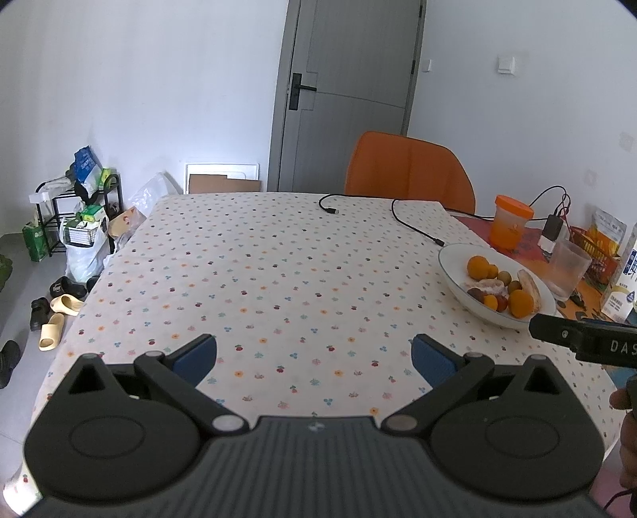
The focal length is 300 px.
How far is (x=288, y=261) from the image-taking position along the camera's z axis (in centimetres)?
42.6

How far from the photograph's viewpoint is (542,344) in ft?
1.048

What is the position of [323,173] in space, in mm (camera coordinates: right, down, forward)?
(47, -614, 1902)

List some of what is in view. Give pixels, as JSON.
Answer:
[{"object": "plate", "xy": [454, 274]}]

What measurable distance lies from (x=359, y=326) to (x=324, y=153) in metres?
1.708

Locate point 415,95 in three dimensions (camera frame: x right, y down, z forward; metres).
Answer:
(0.670, -1.158, 1.697)

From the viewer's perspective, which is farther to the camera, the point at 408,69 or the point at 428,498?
the point at 408,69

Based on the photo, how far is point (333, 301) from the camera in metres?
0.361

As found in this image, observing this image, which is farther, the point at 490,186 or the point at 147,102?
the point at 147,102

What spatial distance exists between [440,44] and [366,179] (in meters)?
1.329

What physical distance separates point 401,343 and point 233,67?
5.898 feet

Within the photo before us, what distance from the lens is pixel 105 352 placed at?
0.231 meters

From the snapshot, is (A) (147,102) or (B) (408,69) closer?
(A) (147,102)

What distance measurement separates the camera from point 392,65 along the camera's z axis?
62.55 inches

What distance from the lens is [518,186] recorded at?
39.41 inches

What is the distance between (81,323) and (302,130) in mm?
1748

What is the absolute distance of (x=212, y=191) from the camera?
67.91 inches

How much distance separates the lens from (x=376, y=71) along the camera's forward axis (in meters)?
1.596
